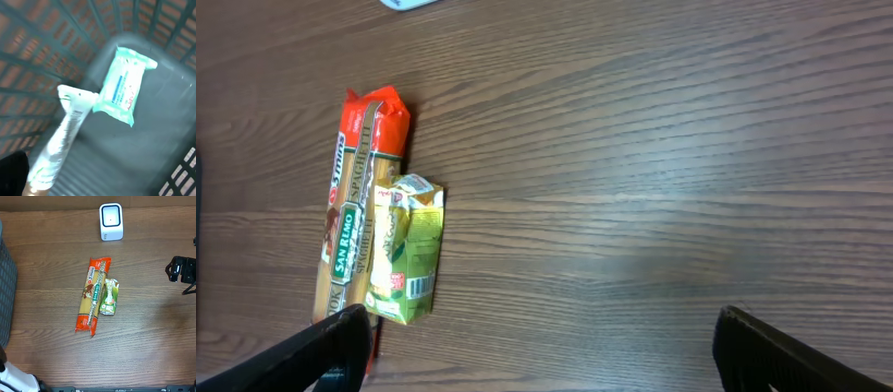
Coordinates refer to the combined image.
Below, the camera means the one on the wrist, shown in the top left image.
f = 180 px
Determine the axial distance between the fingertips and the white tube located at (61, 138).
About 0.159 meters
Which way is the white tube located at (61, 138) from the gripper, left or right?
Left
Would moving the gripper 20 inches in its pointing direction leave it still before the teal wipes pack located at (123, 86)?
No
